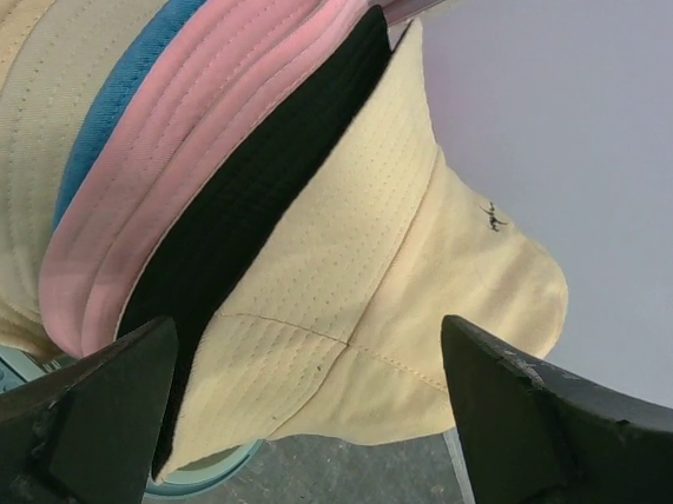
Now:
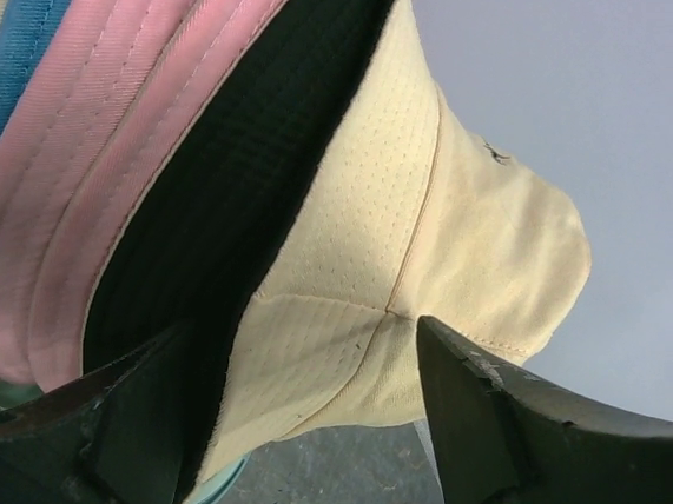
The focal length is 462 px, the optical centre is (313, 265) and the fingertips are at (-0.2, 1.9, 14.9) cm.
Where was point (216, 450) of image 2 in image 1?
[193, 435]
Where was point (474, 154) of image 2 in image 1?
[462, 220]
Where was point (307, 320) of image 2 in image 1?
[269, 339]
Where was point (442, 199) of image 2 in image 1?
[415, 257]
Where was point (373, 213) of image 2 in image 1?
[338, 263]
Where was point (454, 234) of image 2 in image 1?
[421, 289]
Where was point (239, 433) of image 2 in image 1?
[221, 424]
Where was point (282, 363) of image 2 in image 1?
[246, 368]
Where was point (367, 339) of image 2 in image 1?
[329, 364]
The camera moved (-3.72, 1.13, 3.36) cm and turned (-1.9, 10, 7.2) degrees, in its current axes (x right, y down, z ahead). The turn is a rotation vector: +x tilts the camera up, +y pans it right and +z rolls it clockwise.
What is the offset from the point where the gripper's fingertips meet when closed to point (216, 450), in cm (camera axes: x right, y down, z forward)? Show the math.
In image 1: (193, 435)
Lens distortion: small
Corrected for the turn = (193, 435) rotated by (1.9, -10, -7.2) degrees = (127, 447)
Parallax in x = 127 - 216 = -89 px
Pixels from centre = 127 - 313 = -186 px
Depth = (focal length * move right - pixels from centre * move ahead) / parallax = (462 * (-3.72) - (-186) * 3.36) / (-89) = (-1718.64 - (-624.96)) / (-89) = -1093.68 / (-89) = 12.3 cm
Right of the camera = (x - centre x) * depth / focal length = (216 - 313) * 12.3 / 462 = -2.6 cm
Down from the camera = (y - centre y) * depth / focal length = (450 - 265) * 12.3 / 462 = 4.9 cm
From the fingertips = (right, down, depth) - fingertips = (-2.6, 4.9, 12.3) - (-0.2, 1.9, 14.9) = (-2.4, 3.0, -2.6) cm
Between the fingers? maybe
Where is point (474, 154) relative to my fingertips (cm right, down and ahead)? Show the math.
In image 1: (462, 220)
Lens distortion: small
Corrected for the turn = (462, 220) rotated by (1.9, -10, -7.2) degrees = (370, 194)
Parallax in x = 370 - 474 = -104 px
Pixels from centre = 370 - 313 = 57 px
Depth = (focal length * move right - pixels from centre * move ahead) / parallax = (462 * (-3.72) - 57 * 3.36) / (-104) = (-1718.64 - 191.52) / (-104) = -1910.16 / (-104) = 18.4 cm
Right of the camera = (x - centre x) * depth / focal length = (474 - 313) * 18.4 / 462 = 6.4 cm
Down from the camera = (y - centre y) * depth / focal length = (154 - 265) * 18.4 / 462 = -4.4 cm
From the fingertips = (right, down, depth) - fingertips = (6.4, -4.4, 18.4) - (-0.2, 1.9, 14.9) = (6.6, -6.3, 3.5) cm
Between the fingers? no
